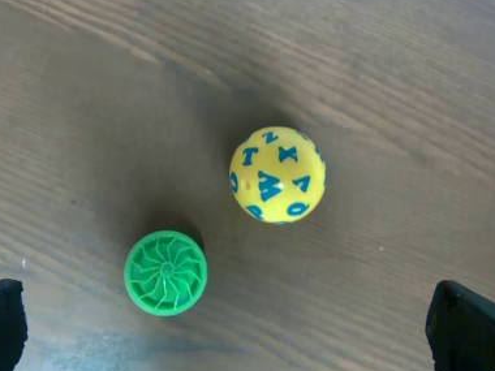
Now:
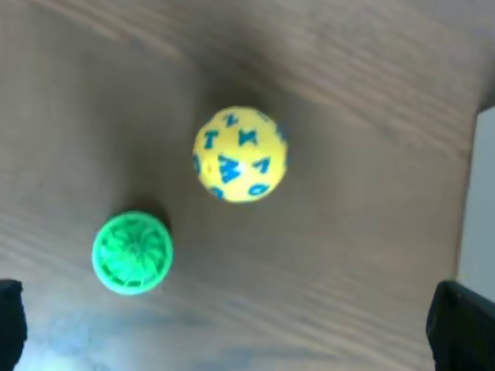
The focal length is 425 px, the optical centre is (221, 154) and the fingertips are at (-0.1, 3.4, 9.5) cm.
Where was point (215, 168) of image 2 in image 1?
[254, 185]
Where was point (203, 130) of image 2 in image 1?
[241, 147]
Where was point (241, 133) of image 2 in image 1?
[281, 149]
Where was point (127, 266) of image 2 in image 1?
[160, 285]
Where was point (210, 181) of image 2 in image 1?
[248, 199]
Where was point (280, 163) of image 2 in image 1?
[320, 182]
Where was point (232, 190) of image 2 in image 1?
[271, 209]
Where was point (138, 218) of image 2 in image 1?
[172, 236]
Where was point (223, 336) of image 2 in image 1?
[257, 367]
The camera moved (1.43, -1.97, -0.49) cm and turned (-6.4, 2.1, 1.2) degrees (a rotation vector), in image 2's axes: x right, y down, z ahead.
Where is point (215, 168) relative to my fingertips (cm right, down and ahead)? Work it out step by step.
In image 1: (254, 185)
Lens distortion: small
Without the rotation = (254, 185) rotated by (6.4, -2.1, -1.2) degrees = (238, 137)
Disparity in y = 137 − 168 = -31 px
Pixels from centre = 137 − 154 = -17 px
Depth = (focal length × move down − pixels from centre × move ahead) ÷ disparity = (425 × (-1.97) − (-17) × (-0.49)) ÷ (-31) = (-837.25 − 8.33) ÷ (-31) = -845.58 ÷ (-31) = 27.3 cm
Right of the camera = (x − centre x) × depth ÷ focal length = (215 − 221) × 27.3 ÷ 425 = -0.4 cm
Down from the camera = (y − centre y) × depth ÷ focal length = (168 − 154) × 27.3 ÷ 425 = 0.9 cm
From the fingertips = (right, down, depth) − fingertips = (-0.4, 0.9, 27.3) − (-0.1, 3.4, 9.5) = (-0.3, -2.5, 17.8) cm
If I closed now, would that point be between the fingertips? no
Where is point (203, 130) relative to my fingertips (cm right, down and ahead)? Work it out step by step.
In image 1: (241, 147)
Lens distortion: small
Without the rotation = (241, 147) rotated by (6.4, -2.1, -1.2) degrees = (225, 99)
Disparity in y = 99 − 130 = -31 px
Pixels from centre = 99 − 154 = -55 px
Depth = (focal length × move down − pixels from centre × move ahead) ÷ disparity = (425 × (-1.97) − (-55) × (-0.49)) ÷ (-31) = (-837.25 − 26.95) ÷ (-31) = -864.2 ÷ (-31) = 27.9 cm
Right of the camera = (x − centre x) × depth ÷ focal length = (203 − 221) × 27.9 ÷ 425 = -1.2 cm
Down from the camera = (y − centre y) × depth ÷ focal length = (130 − 154) × 27.9 ÷ 425 = -1.6 cm
From the fingertips = (right, down, depth) − fingertips = (-1.2, -1.6, 27.9) − (-0.1, 3.4, 9.5) = (-1.1, -5.0, 18.4) cm
If I closed now, would that point be between the fingertips? no
